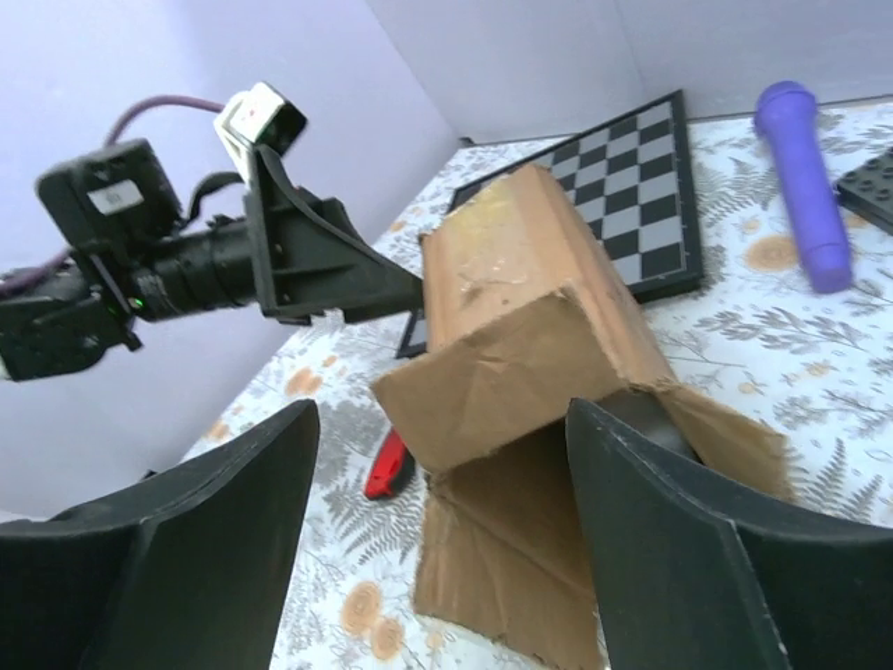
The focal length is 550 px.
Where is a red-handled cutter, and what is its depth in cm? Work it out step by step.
Pixel: (392, 471)
Edges: (374, 461), (411, 476)
Apparent span = √((411 - 374)² + (476 - 461)²) = 40 px
Physical span ≈ 3.7 cm
Depth = focal length × physical span / apparent span = 550 × 3.7 / 40 = 50.9 cm
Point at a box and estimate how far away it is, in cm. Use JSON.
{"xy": [537, 327], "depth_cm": 20.6}
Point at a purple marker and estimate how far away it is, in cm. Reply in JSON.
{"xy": [786, 115], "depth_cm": 45.7}
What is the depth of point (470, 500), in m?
0.259
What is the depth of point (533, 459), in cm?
33.8
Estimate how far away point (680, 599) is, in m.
0.076
